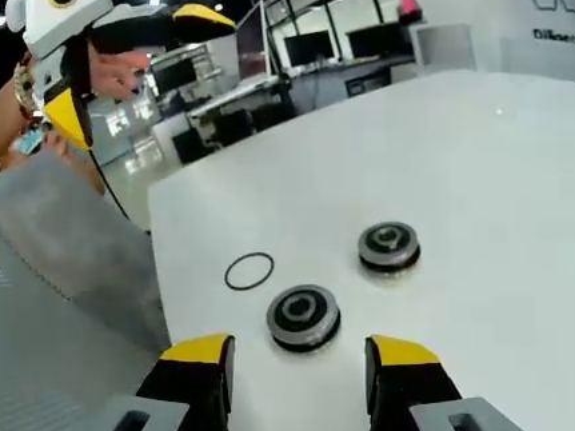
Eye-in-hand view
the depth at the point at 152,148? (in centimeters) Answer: Around 419.2 centimeters
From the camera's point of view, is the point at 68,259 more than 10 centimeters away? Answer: Yes
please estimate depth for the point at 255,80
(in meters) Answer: Around 0.804 meters
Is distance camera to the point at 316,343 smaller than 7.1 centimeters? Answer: No
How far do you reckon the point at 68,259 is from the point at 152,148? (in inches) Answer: Around 180.9 inches
